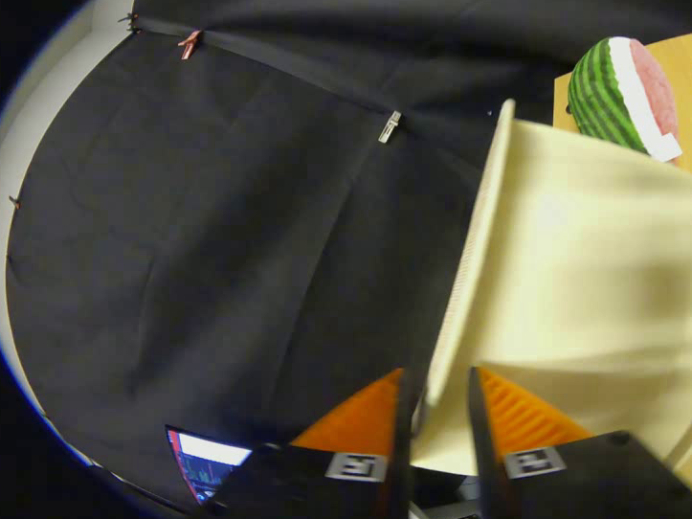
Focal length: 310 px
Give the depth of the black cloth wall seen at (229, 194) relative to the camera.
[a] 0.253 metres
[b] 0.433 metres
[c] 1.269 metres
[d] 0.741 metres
d
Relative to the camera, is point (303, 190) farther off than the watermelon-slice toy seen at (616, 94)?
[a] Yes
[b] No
a
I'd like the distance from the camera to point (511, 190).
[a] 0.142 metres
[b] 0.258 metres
a
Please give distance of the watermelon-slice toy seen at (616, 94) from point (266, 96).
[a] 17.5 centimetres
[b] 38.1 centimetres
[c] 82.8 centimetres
c
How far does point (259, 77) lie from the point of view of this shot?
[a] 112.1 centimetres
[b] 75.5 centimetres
b
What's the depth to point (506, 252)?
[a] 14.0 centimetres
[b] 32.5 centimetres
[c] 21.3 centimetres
a
